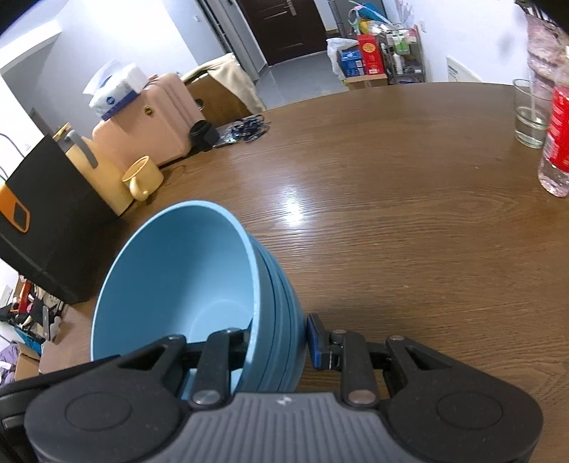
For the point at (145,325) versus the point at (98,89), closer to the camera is the point at (145,325).
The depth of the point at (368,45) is 129.8 cm.
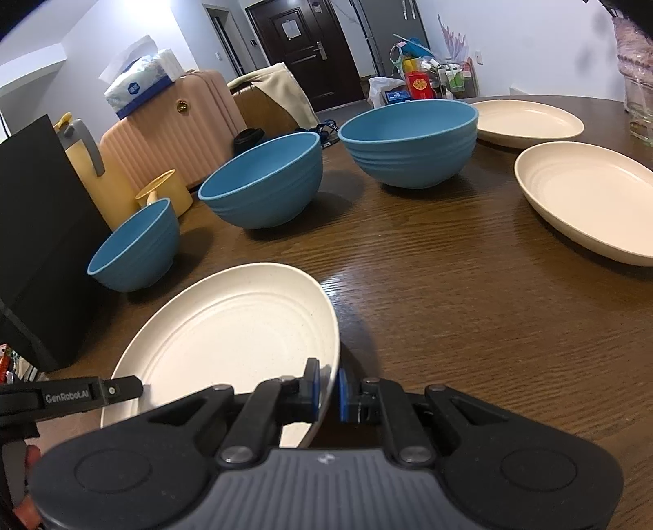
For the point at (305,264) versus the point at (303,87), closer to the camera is the point at (305,264).
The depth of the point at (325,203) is 33.7 cm.
